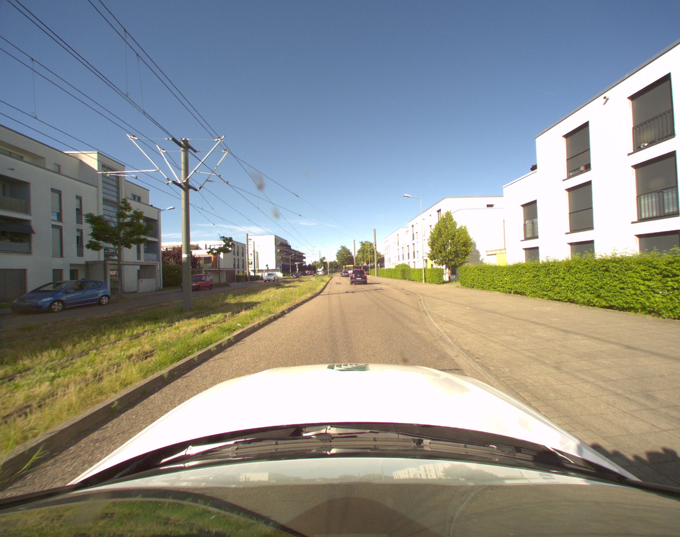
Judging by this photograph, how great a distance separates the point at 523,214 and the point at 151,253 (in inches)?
1487

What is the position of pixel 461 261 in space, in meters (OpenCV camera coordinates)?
(10.31, -0.51, 22.57)

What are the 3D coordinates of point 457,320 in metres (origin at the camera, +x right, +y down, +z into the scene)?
(3.02, 1.41, 6.85)

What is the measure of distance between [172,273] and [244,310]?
1229 inches

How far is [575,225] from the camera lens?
13268 mm

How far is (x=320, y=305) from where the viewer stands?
11042 mm

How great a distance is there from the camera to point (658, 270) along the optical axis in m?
6.11

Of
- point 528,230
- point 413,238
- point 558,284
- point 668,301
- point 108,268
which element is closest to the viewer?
point 668,301

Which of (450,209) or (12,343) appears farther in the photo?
(450,209)

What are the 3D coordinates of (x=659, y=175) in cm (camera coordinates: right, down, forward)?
(1217, -349, 985)

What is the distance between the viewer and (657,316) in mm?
6005

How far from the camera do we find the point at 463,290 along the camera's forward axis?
576 inches

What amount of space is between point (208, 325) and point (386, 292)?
11.9 m

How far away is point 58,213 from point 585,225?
1413 inches

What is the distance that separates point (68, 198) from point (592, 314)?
33.3m

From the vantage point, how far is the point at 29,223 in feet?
60.1

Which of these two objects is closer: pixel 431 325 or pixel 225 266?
pixel 431 325

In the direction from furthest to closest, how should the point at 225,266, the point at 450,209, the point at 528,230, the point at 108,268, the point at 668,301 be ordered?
the point at 225,266 > the point at 450,209 > the point at 108,268 > the point at 528,230 > the point at 668,301

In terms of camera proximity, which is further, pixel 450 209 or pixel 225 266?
pixel 225 266

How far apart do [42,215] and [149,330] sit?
22032 millimetres

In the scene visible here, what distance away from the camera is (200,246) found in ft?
180

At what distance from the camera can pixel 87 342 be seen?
574 centimetres

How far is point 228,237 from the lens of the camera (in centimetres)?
3242
